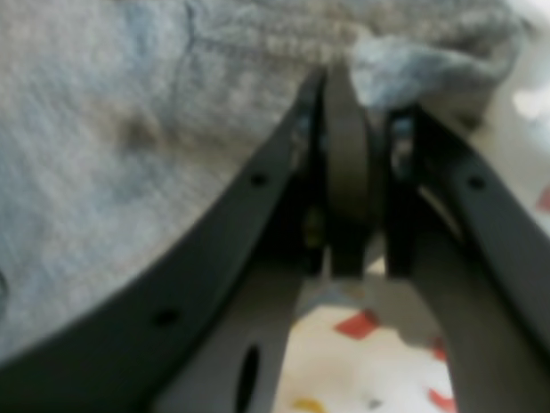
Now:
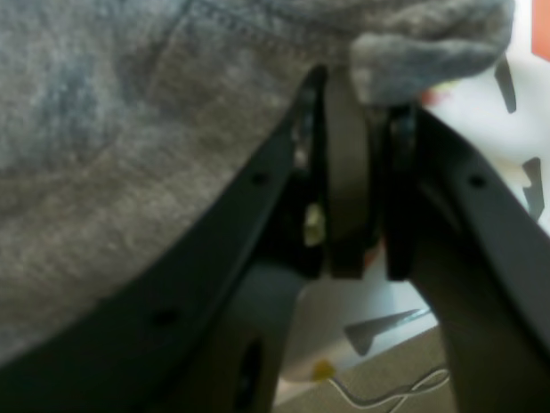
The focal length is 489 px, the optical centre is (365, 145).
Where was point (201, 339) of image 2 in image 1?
on the gripper
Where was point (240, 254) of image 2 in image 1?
on the gripper
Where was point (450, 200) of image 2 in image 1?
on the gripper
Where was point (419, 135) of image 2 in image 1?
on the gripper
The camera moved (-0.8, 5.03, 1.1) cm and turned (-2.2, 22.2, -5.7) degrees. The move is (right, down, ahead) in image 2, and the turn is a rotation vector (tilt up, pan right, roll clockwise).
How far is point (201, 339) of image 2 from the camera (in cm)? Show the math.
Match in image 1: it moves with the camera, so can't triangulate
Depth by eye ≈ 5.5 cm
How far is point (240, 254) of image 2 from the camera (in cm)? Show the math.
Match in image 1: it moves with the camera, so can't triangulate
Depth by eye ≈ 6.8 cm
